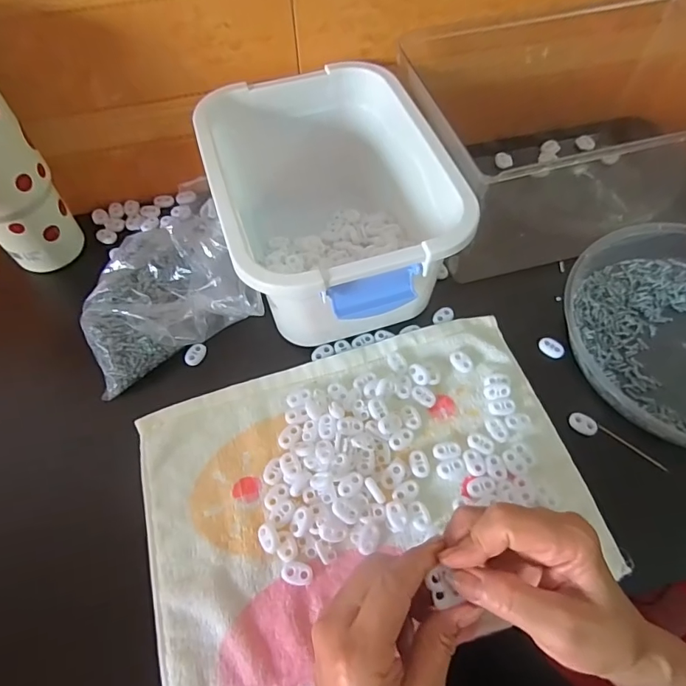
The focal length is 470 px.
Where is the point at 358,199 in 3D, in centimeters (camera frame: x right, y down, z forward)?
(1.7, -15.5, 52.1)

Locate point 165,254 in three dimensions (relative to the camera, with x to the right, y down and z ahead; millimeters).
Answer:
(-159, -79, 427)

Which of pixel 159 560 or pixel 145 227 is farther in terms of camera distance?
pixel 145 227

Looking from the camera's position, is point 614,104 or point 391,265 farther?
point 614,104

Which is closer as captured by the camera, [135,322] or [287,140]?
[135,322]

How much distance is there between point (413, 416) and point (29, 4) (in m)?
0.45

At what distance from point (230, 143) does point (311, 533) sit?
1.213 feet

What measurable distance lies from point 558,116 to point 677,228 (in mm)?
258

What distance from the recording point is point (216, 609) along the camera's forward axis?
32.2 centimetres

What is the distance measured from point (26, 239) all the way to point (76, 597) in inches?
13.54

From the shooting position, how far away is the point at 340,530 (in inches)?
13.50

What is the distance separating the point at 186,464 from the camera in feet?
1.24

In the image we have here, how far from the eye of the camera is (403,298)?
376mm

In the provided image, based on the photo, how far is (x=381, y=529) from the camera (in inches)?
13.61

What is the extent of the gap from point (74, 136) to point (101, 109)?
0.135 ft

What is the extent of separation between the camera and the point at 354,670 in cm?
21.6

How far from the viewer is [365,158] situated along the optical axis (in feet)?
1.64

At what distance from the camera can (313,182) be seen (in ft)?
1.69

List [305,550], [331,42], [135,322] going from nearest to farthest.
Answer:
[305,550]
[135,322]
[331,42]

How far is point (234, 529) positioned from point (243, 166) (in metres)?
0.35

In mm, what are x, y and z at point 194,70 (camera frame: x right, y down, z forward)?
(-143, -261, 465)

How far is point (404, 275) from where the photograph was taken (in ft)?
1.21

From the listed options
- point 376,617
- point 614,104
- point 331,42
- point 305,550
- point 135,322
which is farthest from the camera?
point 614,104
